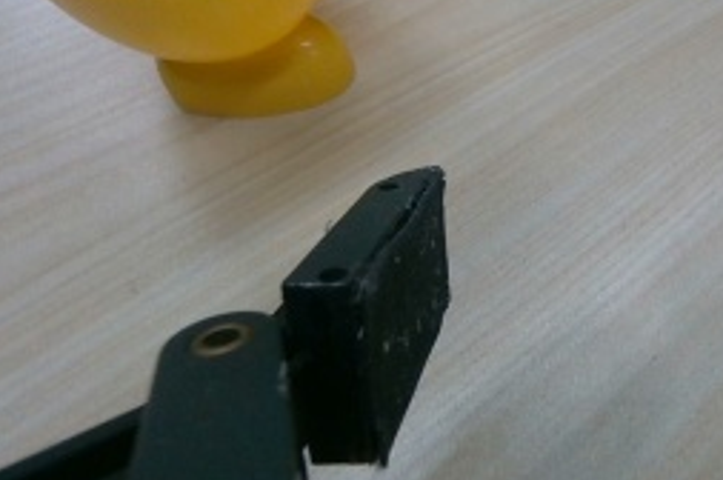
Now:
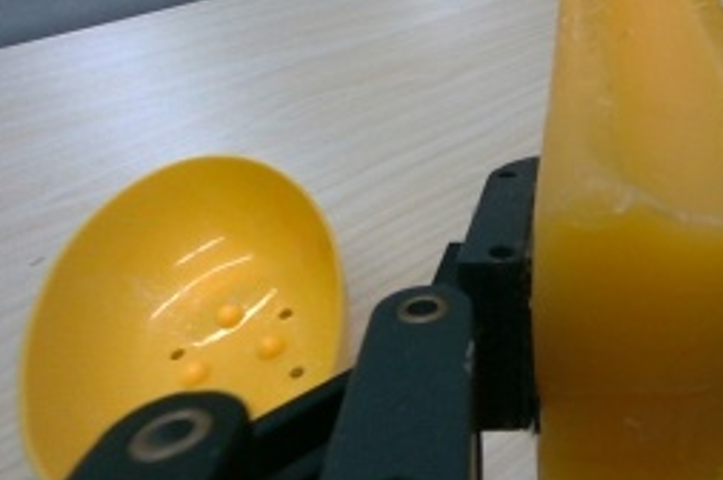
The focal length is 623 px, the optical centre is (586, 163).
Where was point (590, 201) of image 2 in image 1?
moved
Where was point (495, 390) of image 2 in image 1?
on the gripper
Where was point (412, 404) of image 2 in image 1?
on the gripper
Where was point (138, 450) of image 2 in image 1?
on the gripper
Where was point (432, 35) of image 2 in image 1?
out of view
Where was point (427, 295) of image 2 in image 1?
on the gripper
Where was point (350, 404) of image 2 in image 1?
on the gripper
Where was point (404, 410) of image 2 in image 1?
on the gripper
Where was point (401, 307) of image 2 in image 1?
on the gripper
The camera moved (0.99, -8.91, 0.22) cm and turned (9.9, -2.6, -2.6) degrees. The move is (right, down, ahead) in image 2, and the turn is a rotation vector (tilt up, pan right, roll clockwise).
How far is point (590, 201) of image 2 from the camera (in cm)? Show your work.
Same point in image 1: it moved, so can't triangulate
Estimated depth ≈ 6.5 cm
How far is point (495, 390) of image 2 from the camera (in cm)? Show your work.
Same point in image 1: it moves with the camera, so can't triangulate
Estimated depth ≈ 7.9 cm
